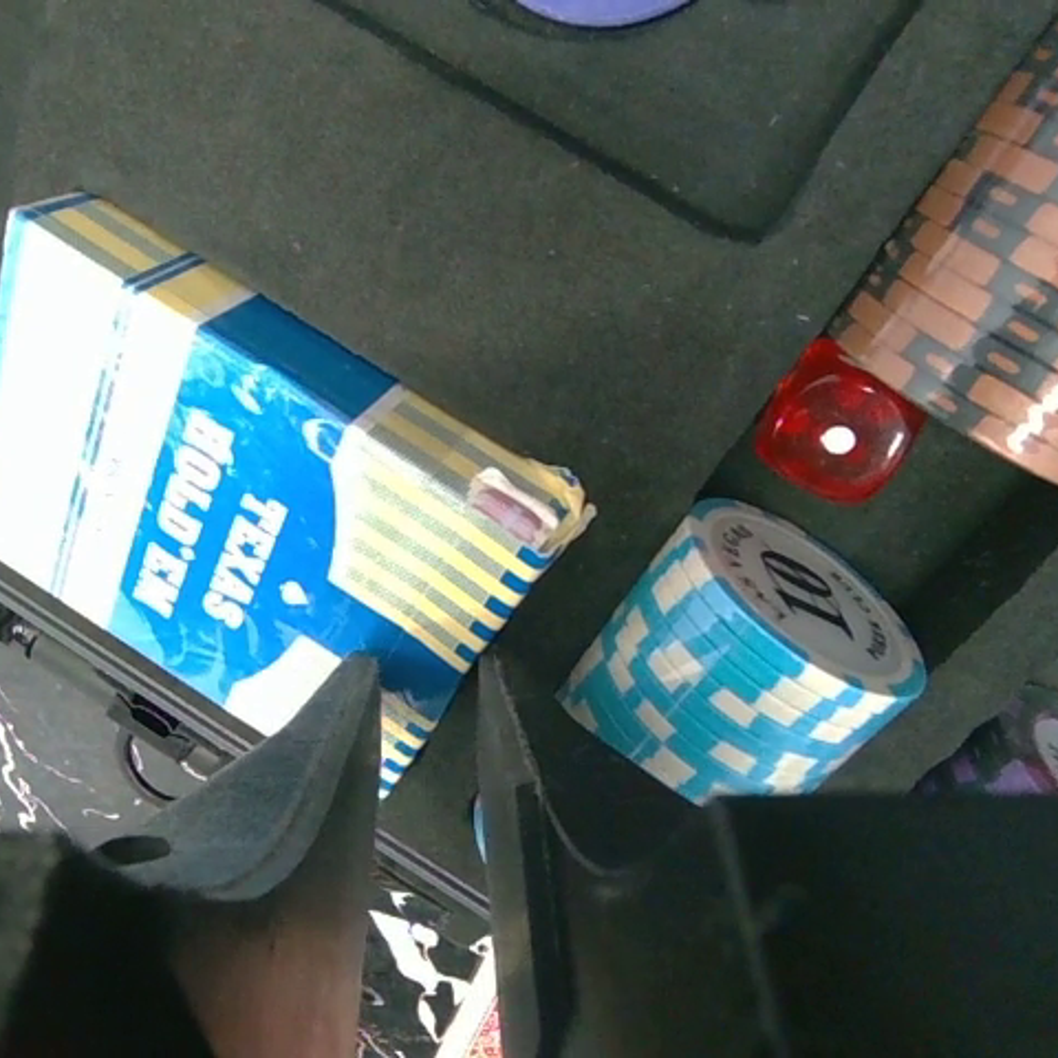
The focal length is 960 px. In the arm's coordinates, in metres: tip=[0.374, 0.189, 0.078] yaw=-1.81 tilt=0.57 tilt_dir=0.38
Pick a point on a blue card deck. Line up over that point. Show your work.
Blue card deck: pixel (232, 474)
Going straight down, the gripper lands at: (428, 660)
Error right in the image: about -0.029 m
Error up in the image: about 0.029 m
Image right, in the arm's axes = (cos(yaw), sin(yaw)) = (cos(-1.81), sin(-1.81)) = (-0.237, -0.972)
Image up, in the arm's axes = (-sin(yaw), cos(yaw)) = (0.972, -0.237)
Move = error right * image right + error up * image up = -0.029 * (-0.237, -0.972) + 0.029 * (0.972, -0.237) = (0.035, 0.021) m
Target = tip + move = (0.374, 0.189) + (0.035, 0.021) = (0.409, 0.210) m
Distance to move = sqrt(0.035^2 + 0.021^2) = 0.041 m
Lined up before moving (within 0.02 m)? 0.041 >= 0.02, so no
